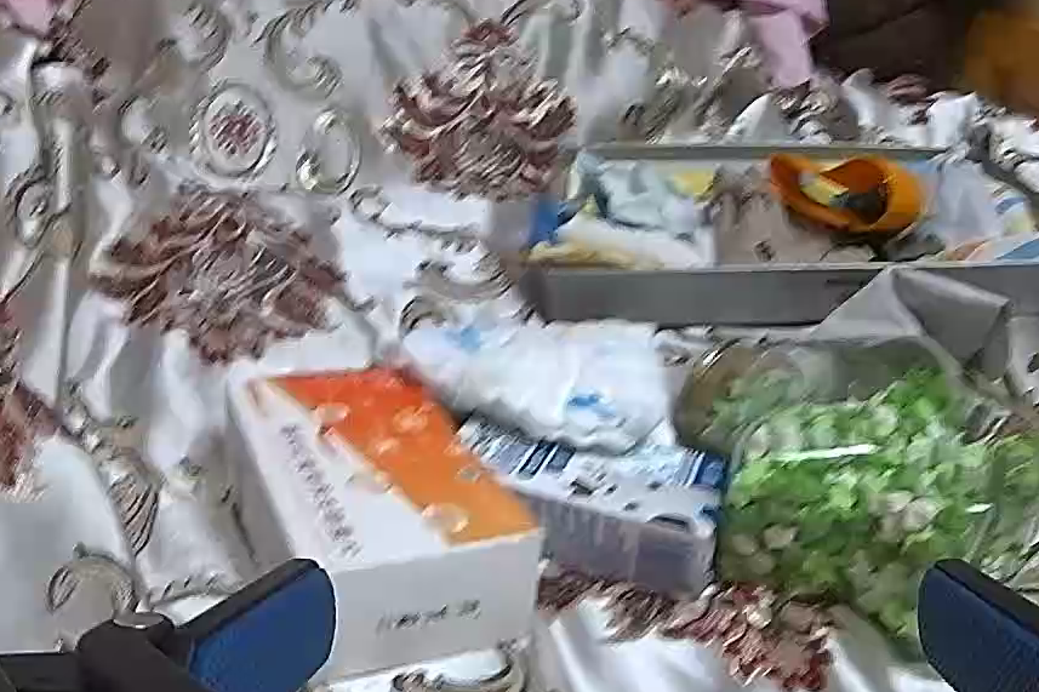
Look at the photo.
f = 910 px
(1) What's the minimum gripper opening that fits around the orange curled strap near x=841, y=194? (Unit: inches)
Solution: About 1.8 inches.
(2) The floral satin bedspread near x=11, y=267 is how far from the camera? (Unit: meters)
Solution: About 0.337 meters.
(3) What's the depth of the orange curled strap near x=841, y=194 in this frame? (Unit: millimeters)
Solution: About 560 millimeters.
